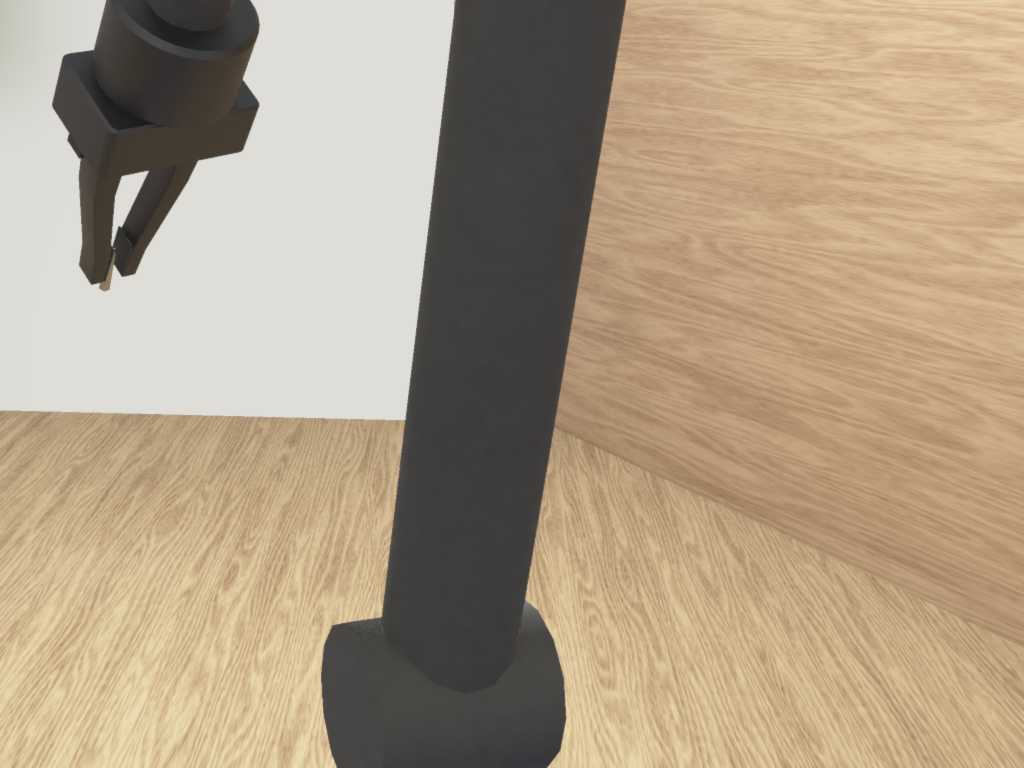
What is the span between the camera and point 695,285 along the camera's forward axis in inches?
167.42

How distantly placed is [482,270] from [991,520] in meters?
3.196

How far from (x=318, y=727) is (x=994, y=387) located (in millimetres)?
1657

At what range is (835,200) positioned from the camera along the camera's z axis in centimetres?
371.3

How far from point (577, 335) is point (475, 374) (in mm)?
4464

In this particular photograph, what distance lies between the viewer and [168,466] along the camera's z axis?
174.12 inches

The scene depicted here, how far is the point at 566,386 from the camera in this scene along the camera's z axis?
4.923 metres

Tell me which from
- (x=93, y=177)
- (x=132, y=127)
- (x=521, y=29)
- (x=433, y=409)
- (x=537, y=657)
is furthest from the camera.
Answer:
(x=93, y=177)

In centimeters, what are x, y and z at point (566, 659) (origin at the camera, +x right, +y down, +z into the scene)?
(11.6, 58.5, 315.4)

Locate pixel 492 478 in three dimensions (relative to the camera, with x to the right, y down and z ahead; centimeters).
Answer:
(-0.5, 2.5, 39.3)

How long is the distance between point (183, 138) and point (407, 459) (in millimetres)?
407

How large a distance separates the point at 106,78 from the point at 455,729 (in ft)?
1.421

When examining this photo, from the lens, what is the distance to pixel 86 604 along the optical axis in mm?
3359

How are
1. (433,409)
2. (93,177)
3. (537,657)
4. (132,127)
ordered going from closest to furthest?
(433,409)
(537,657)
(132,127)
(93,177)

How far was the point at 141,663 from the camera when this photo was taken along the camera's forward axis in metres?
3.061

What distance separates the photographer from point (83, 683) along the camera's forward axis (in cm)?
295.9

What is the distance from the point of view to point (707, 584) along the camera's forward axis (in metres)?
3.617

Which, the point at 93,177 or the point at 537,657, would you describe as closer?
the point at 537,657

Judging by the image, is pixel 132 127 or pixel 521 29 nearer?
pixel 521 29

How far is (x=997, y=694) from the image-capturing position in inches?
120.32

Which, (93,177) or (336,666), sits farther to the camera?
(93,177)

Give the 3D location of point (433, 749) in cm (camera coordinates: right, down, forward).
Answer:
(-2.2, 10.3, 42.0)

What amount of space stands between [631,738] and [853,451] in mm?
1226
